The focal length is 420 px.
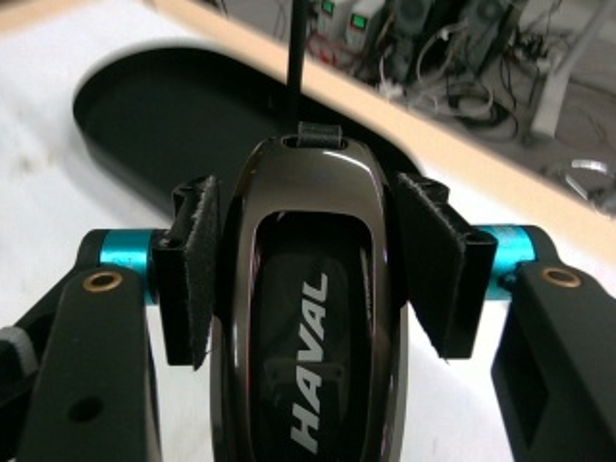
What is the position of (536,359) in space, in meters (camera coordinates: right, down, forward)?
(0.035, 0.020, 0.068)

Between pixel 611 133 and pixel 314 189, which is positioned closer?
pixel 314 189

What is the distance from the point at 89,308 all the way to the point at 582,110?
6.150 feet

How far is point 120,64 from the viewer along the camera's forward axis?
0.354 metres

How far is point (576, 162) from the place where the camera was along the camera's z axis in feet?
3.848

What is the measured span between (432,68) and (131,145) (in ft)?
4.790

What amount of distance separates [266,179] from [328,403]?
0.051 metres

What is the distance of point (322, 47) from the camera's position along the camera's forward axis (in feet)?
5.362

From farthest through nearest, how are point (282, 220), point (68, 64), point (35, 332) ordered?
point (68, 64)
point (282, 220)
point (35, 332)

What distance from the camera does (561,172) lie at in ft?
4.322

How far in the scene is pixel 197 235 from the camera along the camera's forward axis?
79mm

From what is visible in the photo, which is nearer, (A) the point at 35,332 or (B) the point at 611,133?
(A) the point at 35,332

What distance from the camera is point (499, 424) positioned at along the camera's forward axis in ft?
0.798

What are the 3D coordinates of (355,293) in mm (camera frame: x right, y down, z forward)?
(10, 13, 91)

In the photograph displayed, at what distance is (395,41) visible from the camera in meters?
1.454

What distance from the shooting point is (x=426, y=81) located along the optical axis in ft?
5.123

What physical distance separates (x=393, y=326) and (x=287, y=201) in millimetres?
36
